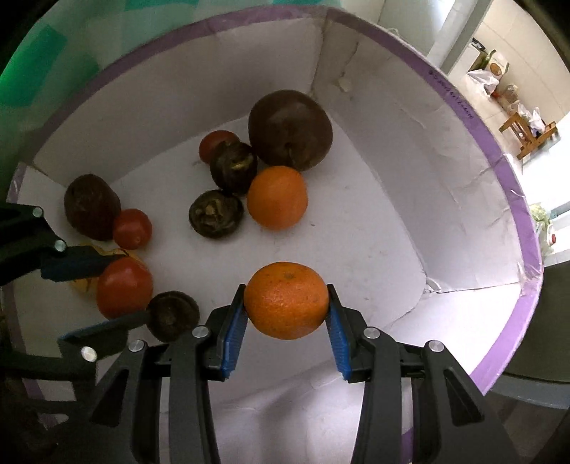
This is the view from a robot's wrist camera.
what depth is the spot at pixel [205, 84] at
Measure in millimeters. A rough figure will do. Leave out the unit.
144

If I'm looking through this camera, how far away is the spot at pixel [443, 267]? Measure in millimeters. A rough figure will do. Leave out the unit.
144

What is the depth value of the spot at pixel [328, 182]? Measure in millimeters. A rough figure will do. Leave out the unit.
186

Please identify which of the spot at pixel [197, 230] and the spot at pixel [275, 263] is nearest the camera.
spot at pixel [275, 263]

